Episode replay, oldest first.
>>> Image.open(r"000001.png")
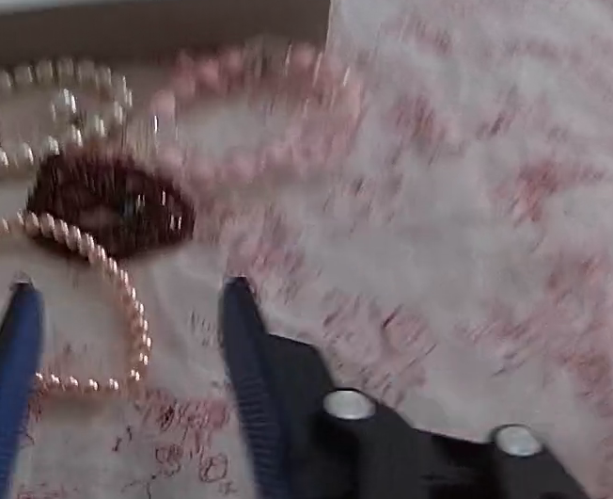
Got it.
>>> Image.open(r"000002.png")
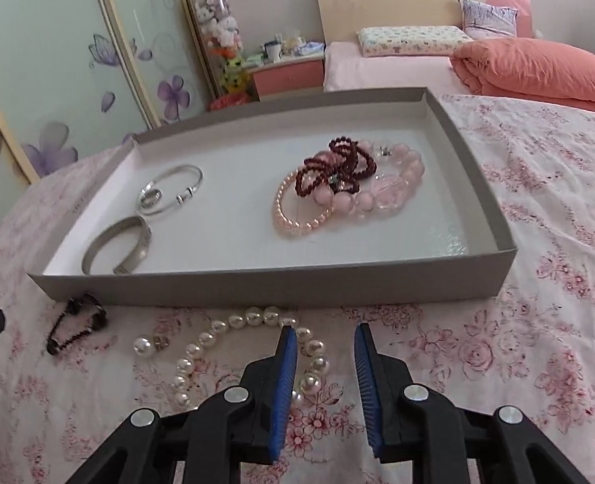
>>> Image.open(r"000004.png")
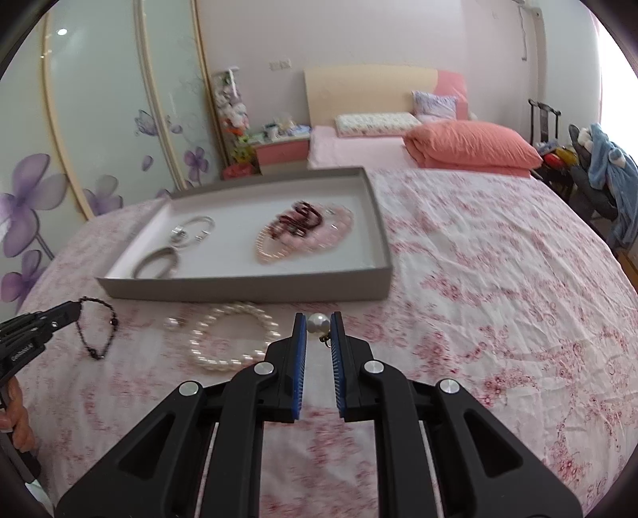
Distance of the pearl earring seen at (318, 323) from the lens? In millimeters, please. 122
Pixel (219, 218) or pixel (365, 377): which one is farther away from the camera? pixel (219, 218)
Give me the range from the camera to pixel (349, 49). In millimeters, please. 1523
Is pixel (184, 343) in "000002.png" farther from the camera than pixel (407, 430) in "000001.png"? Yes
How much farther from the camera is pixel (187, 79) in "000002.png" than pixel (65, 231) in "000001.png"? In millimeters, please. 1620
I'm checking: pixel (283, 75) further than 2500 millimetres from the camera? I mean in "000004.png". No
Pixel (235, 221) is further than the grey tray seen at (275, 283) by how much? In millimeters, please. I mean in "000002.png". 78
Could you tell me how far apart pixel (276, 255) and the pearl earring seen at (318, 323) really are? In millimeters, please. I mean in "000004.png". 128
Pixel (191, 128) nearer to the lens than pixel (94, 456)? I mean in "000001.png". No
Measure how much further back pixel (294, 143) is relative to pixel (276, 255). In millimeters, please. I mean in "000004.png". 1559
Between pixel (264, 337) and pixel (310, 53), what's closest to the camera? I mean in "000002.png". pixel (264, 337)
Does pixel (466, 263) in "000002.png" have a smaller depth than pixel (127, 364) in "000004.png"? Yes
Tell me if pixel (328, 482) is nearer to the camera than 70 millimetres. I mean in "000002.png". No
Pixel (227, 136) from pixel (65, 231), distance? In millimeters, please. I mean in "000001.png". 71
